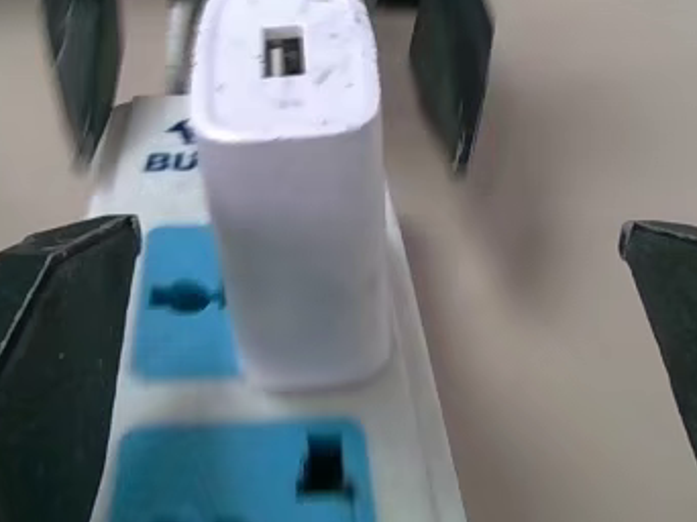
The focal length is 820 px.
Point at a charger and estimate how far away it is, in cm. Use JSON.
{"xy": [286, 164], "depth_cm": 10.0}
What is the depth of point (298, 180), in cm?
10.1
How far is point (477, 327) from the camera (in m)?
0.170
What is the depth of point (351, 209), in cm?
10.4
